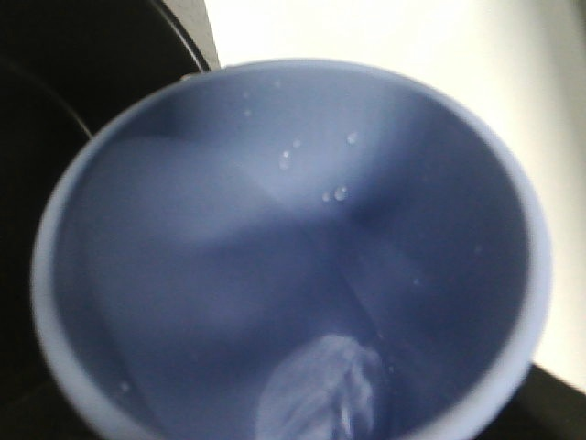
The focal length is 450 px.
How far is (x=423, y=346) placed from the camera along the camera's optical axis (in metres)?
0.100

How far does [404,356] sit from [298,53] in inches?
14.13

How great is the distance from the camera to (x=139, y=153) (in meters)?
0.098

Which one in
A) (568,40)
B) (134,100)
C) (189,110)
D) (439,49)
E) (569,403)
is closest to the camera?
(569,403)

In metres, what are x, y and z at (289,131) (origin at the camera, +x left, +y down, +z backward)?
(0.002, -0.022, -0.122)

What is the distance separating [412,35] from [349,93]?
26.6 cm

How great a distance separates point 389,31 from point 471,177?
0.949 feet

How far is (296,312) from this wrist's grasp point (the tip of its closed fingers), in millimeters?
18

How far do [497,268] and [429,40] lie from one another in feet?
0.962

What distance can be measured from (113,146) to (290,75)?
0.162 feet

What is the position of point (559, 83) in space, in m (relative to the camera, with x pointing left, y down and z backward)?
(-0.176, -0.085, -0.302)

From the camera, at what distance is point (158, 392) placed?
0.073 meters

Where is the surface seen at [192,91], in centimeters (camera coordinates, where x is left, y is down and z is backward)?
(2.6, -3.0, -11.1)

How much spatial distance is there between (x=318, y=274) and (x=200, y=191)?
1.78 inches

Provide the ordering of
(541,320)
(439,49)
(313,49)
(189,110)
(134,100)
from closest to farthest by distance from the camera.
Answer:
(541,320) → (189,110) → (134,100) → (439,49) → (313,49)

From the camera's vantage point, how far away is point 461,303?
9.4cm

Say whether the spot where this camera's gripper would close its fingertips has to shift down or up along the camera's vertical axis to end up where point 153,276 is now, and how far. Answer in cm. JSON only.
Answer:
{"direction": "up", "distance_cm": 1.8}

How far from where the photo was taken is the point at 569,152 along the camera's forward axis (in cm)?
30.5

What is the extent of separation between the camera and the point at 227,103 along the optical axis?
115 mm

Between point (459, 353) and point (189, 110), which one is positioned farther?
point (189, 110)

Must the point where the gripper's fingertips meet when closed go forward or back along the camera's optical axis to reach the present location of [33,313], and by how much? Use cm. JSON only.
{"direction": "forward", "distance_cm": 4.6}

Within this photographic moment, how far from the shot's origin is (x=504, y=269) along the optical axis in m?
0.092

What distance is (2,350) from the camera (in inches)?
6.99

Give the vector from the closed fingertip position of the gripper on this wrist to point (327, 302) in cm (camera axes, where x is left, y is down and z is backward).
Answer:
(-0.9, -0.4, -1.9)

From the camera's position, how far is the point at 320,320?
136 millimetres

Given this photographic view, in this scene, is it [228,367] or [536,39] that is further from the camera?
[536,39]

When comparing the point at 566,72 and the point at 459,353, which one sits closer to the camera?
the point at 459,353
